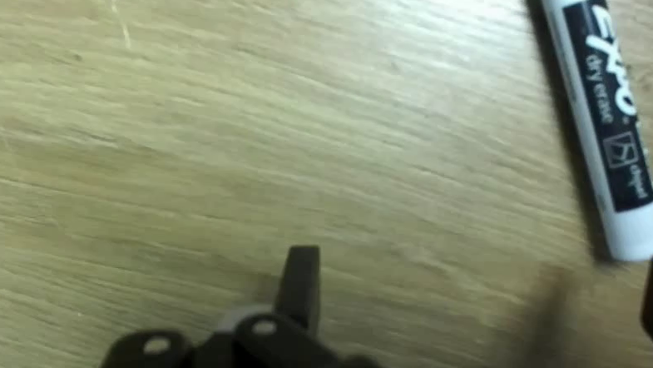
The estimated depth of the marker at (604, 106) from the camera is 19 centimeters.
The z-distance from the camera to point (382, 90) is 21 centimeters.
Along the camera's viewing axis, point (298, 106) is 21 centimeters out.
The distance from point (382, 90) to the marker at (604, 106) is 7 centimeters.
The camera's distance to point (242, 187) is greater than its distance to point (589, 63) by 3 centimeters.
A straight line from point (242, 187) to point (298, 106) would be 3 centimeters long.
